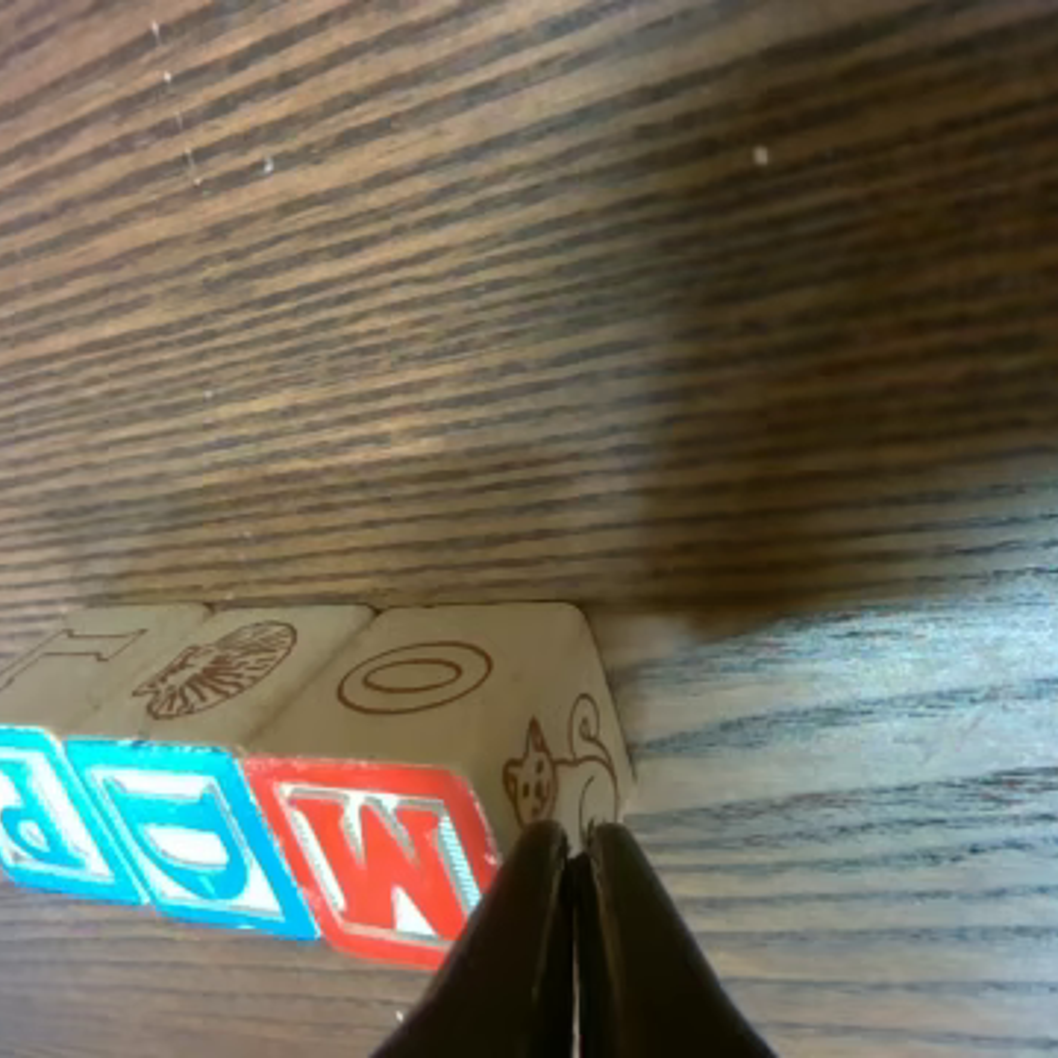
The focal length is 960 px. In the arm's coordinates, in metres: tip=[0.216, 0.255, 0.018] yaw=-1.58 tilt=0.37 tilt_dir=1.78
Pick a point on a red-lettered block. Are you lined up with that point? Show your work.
Red-lettered block: at (380, 824)
Where the gripper would land: (650, 702)
Offset right in the picture ≈ -0.021 m
Offset up in the picture ≈ 0.000 m
Picture right, in the arm's axes = (cos(yaw), sin(yaw)) = (cos(-1.58), sin(-1.58)) = (-0.009, -1.000)
Picture up, in the arm's axes = (-sin(yaw), cos(yaw)) = (1.000, -0.009)
Move = offset right · picture right + offset up · picture up = -0.021 · (-0.009, -1.000) + 0.000 · (1.000, -0.009) = (0.000, 0.021) m
Goal = tip + move = (0.216, 0.255) + (0.000, 0.021) = (0.216, 0.276) m
Length of the move = √(0.000² + 0.021²) = 0.021 m
Lined up (within 0.02 m)? 0.021 ≥ 0.02, so no
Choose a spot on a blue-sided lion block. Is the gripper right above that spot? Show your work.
Blue-sided lion block: at (171, 792)
Where the gripper would land: (650, 702)
Offset right in the picture ≈ -0.051 m
Offset up in the picture ≈ -0.005 m
Picture right, in the arm's axes = (cos(yaw), sin(yaw)) = (cos(-1.58), sin(-1.58)) = (-0.009, -1.000)
Picture up, in the arm's axes = (-sin(yaw), cos(yaw)) = (1.000, -0.009)
Move = offset right · picture right + offset up · picture up = -0.051 · (-0.009, -1.000) + (-0.005) · (1.000, -0.009) = (-0.005, 0.051) m
Goal = tip + move = (0.216, 0.255) + (-0.005, 0.051) = (0.211, 0.306) m
Length of the move = √((-0.005)² + 0.051²) = 0.051 m
Lined up (within 0.02 m)? 0.051 ≥ 0.02, so no
